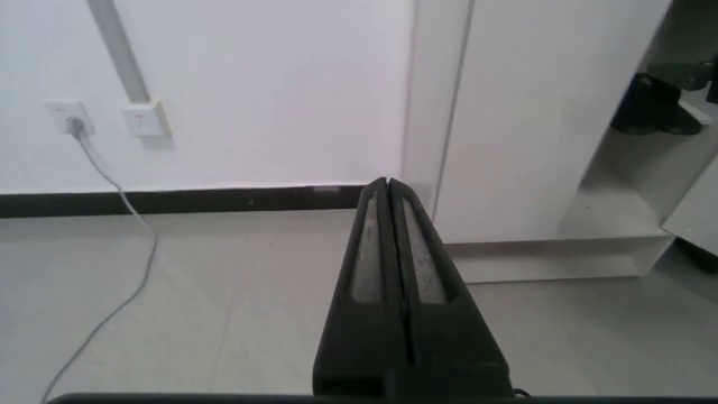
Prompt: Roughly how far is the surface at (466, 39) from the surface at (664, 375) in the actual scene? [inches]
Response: 25.1 in

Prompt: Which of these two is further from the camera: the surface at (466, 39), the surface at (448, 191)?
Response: The surface at (448, 191)

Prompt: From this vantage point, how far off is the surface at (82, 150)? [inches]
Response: 29.7 in

